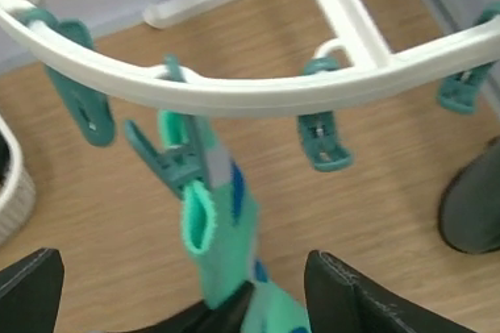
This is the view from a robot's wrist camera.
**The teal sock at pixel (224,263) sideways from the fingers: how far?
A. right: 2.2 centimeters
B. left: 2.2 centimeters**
A

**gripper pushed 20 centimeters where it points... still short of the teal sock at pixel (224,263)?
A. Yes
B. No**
B

